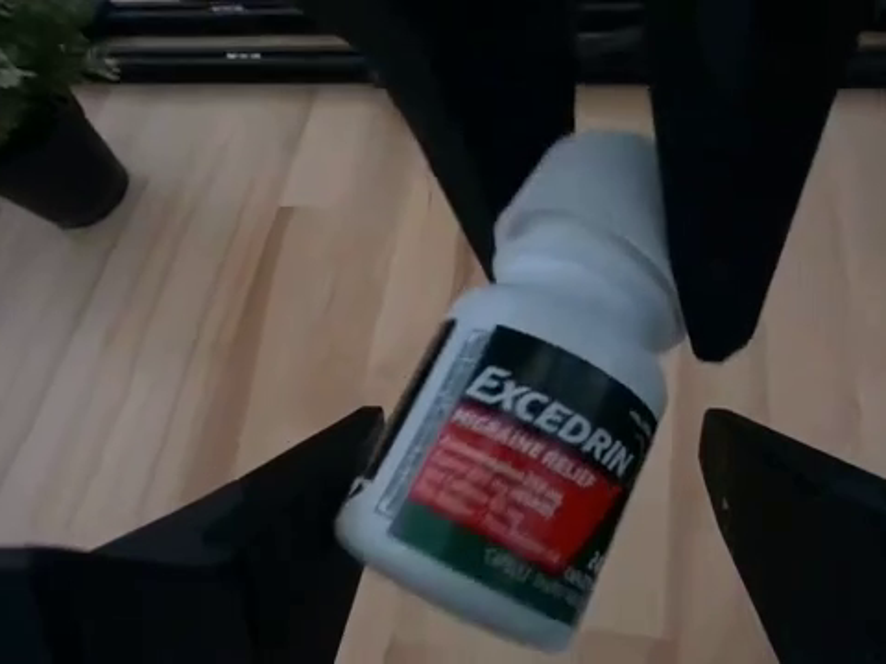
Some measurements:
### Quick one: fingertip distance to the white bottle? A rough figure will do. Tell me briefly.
About 5 cm straight-line.

